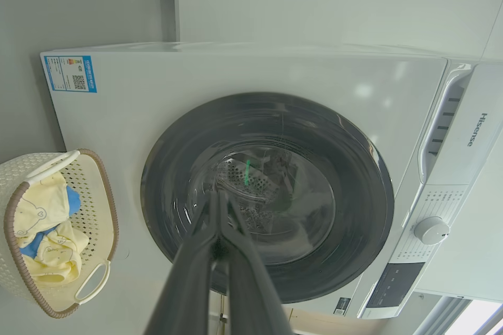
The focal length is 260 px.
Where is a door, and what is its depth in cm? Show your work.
Position in the image: (174, 150)
Edge pixels: (153, 147), (386, 235)
Span in pixels = sqrt((386 - 153)**2 + (235 - 147)**2) = 249 px
Physical span ~ 47.7 cm
Depth = focal length * physical span / span in pixels = 260 * 47.7 / 249 = 49.8 cm
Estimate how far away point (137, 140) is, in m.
0.53
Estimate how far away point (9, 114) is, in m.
0.47
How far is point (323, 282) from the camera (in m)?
0.56
